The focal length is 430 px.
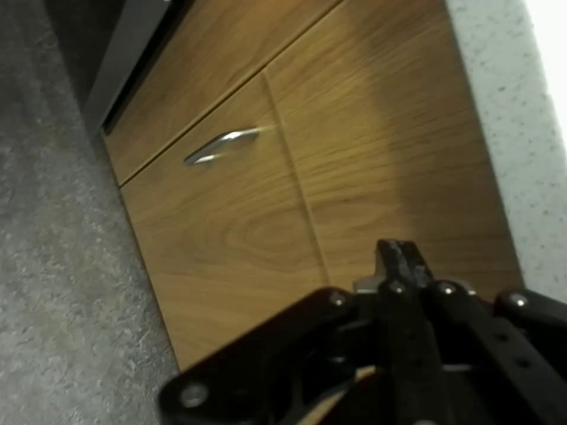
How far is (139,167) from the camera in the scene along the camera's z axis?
2.386 ft

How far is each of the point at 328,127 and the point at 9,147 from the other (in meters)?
0.75

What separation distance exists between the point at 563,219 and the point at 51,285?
0.89 metres

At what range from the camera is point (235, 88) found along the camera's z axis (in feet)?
1.37

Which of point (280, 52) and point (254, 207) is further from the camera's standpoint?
point (254, 207)

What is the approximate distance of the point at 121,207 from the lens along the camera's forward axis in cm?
92.1

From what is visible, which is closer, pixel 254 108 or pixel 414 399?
pixel 414 399

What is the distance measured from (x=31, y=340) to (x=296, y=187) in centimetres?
70.3

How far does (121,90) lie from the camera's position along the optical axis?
0.63 metres

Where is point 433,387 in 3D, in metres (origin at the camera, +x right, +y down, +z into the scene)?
(0.028, 0.033, 0.079)

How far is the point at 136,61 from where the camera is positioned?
0.55 meters

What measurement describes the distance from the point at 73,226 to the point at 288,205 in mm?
639

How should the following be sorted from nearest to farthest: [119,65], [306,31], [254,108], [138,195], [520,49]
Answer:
[520,49] → [306,31] → [254,108] → [119,65] → [138,195]

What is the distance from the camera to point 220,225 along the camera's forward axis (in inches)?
20.60

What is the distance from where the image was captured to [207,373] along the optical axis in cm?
9.4

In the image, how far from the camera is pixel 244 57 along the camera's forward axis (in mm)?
390

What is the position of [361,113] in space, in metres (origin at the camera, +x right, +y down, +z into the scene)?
(0.053, -0.067, 0.290)

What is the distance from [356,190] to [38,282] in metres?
0.75

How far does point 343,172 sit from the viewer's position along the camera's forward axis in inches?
12.55

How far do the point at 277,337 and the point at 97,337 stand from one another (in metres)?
0.88

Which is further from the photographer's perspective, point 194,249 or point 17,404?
point 17,404

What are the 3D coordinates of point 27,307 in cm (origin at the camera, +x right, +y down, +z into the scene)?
(-46.7, 17.5, 83.0)

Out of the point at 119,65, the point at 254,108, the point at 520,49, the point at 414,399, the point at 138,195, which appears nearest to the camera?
the point at 414,399
